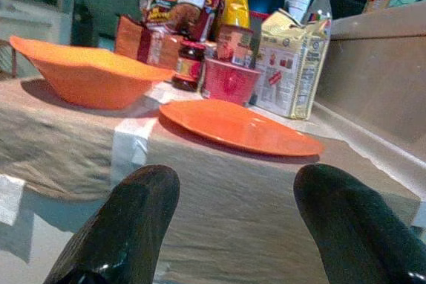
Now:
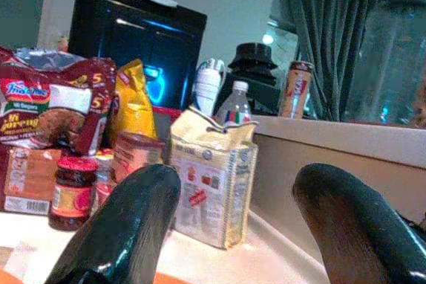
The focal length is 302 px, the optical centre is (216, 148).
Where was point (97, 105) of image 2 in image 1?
[209, 2]
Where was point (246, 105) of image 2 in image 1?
[328, 10]
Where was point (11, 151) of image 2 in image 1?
[153, 34]
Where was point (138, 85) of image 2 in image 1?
out of view
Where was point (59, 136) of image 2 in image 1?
[182, 26]
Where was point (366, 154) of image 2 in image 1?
[411, 32]
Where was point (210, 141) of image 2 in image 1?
[290, 34]
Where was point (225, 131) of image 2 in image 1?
[303, 27]
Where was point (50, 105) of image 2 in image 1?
[178, 1]
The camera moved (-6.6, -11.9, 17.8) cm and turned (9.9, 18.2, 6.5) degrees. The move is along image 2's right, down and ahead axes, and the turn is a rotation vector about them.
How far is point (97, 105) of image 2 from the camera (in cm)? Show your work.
Match in image 1: (209, 2)
Lens distortion: small
Corrected for the turn = (209, 2) rotated by (-9.9, -18.2, -6.5) degrees = (99, 62)
Shift in y = 62 - 105 = -43 px
Pixels from centre = 62 - 148 = -86 px
Depth = (focal length · move down - pixels from centre · move ahead) / shift = (302 · (-11.9) - (-86) · 17.8) / (-43) = (-3593.8 - (-1530.8)) / (-43) = -2063 / (-43) = 48.0 cm
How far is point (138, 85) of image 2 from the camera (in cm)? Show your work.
Match in image 1: out of view, so can't triangulate
Depth ≈ 51.5 cm
